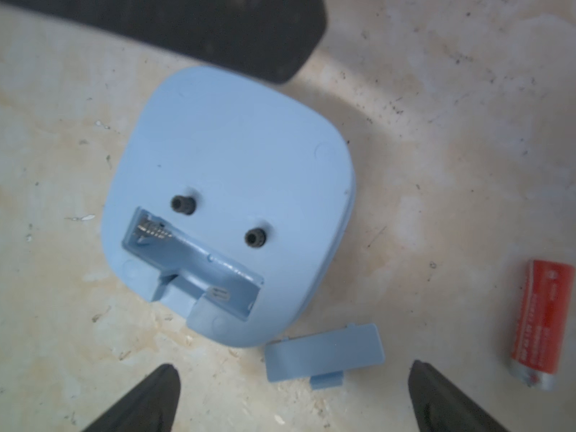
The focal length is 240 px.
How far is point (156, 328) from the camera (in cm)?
13.5
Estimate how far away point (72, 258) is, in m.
0.143
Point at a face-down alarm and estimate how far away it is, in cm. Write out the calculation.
Location: (227, 149)
Endpoints: (199, 333), (333, 126)
Apparent size = √((333 - 199)² + (333 - 126)²) = 247 px
True size ≈ 8.6 cm
Depth = focal length × true size / apparent size = 240 × 8.6 / 247 = 8.4 cm
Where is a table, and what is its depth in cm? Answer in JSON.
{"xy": [478, 112], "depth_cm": 11.0}
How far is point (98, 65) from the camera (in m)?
0.141
